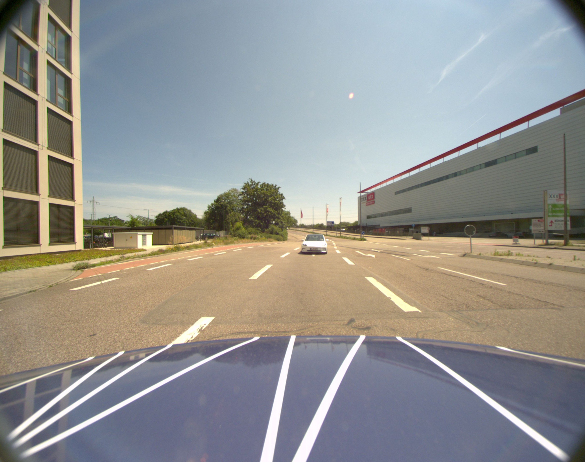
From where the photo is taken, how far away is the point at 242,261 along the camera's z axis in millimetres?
11901

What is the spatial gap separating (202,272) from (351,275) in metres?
6.28

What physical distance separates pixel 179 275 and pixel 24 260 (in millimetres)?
12385

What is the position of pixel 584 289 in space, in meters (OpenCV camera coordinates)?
(8.66, 1.67, 6.11)

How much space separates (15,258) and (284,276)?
18.0 meters

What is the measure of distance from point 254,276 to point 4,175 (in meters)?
17.6

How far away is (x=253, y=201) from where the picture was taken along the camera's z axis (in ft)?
159

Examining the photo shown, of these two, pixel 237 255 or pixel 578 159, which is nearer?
pixel 237 255

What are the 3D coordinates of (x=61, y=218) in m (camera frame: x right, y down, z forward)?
(-18.09, -1.13, 15.99)

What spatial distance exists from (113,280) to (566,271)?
1752 cm

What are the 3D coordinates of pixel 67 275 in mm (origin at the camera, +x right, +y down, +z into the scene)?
(-10086, 1891, 9166)

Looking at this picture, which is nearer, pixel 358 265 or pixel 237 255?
pixel 358 265

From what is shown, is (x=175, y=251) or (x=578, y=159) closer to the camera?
(x=175, y=251)

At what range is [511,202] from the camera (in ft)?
181

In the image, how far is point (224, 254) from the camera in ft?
52.3

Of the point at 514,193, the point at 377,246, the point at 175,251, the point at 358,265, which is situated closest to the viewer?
the point at 358,265

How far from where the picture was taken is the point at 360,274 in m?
8.53

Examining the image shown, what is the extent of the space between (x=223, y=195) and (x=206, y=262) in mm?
60030

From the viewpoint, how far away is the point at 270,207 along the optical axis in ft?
157

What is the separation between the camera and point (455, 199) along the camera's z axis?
2836 inches

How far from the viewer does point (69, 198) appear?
16719 millimetres

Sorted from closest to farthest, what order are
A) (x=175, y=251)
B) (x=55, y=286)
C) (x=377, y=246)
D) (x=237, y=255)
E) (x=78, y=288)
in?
(x=78, y=288) → (x=55, y=286) → (x=237, y=255) → (x=175, y=251) → (x=377, y=246)

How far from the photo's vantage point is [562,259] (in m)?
14.0
